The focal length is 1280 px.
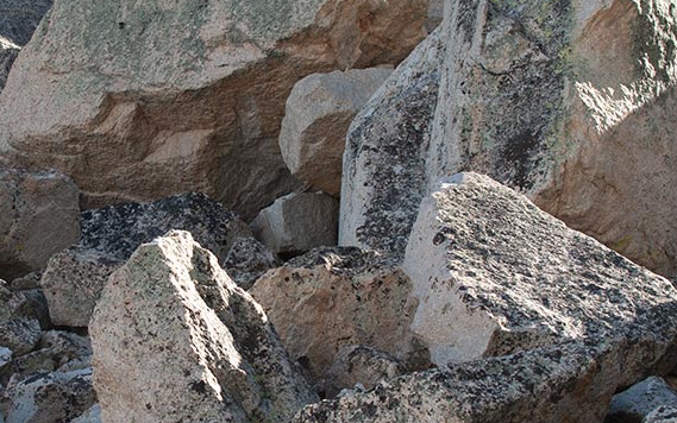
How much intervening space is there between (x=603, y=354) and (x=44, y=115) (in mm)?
8056

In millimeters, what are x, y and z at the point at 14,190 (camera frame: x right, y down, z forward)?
(-2928, -192, 11395)

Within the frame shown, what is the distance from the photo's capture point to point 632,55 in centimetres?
942

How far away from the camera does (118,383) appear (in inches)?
260

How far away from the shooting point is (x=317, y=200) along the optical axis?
1206 centimetres

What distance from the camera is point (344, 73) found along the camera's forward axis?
12520 millimetres

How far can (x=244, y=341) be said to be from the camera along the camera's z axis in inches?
281

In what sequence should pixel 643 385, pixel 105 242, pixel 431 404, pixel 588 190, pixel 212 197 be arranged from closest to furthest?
pixel 431 404 < pixel 643 385 < pixel 588 190 < pixel 105 242 < pixel 212 197

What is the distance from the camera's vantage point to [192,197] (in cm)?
1193

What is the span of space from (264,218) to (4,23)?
7.12m

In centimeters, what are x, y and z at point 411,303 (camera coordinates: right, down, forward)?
(43, 56, 790)

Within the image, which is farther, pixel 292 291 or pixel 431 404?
pixel 292 291

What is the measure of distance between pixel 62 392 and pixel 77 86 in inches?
217

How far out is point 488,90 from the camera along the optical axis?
9506 mm

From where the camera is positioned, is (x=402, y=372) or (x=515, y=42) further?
(x=515, y=42)

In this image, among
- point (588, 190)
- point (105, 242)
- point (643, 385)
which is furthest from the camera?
point (105, 242)

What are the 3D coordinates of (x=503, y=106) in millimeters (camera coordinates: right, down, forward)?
(1172, -754, 9422)

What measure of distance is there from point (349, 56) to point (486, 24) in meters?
3.60

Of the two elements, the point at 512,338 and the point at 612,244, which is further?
the point at 612,244

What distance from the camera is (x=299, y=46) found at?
42.1 ft

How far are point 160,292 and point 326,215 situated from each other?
546 cm

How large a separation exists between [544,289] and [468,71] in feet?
9.33

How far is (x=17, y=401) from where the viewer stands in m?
8.36
